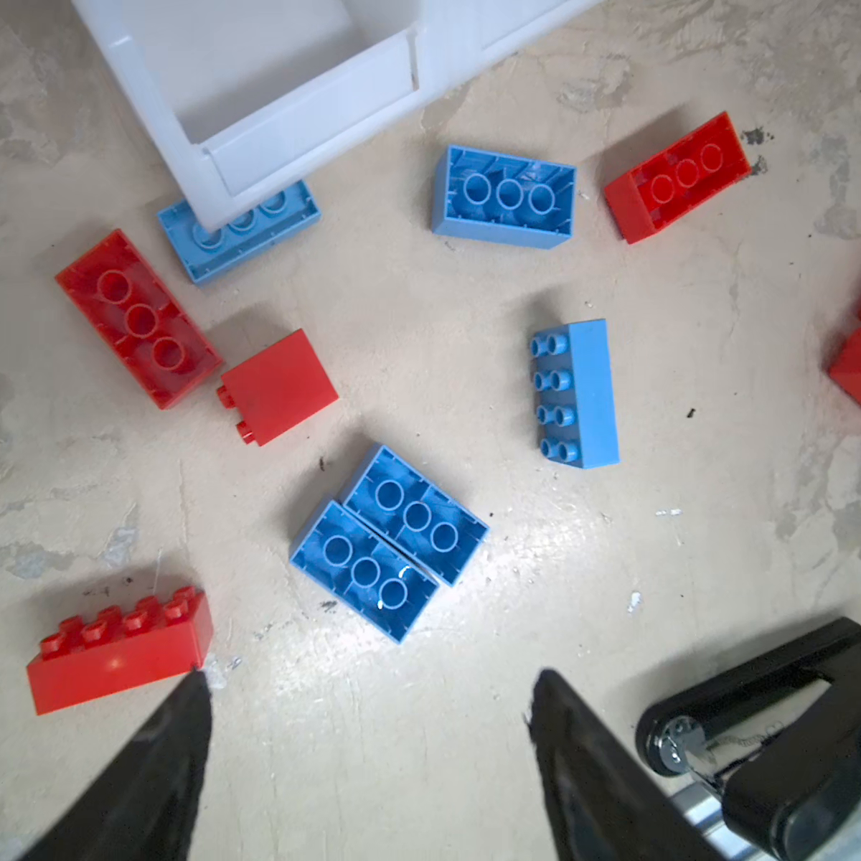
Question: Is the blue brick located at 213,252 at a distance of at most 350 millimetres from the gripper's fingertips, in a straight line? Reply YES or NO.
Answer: YES.

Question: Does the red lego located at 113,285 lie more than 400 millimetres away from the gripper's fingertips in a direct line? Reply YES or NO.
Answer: NO.

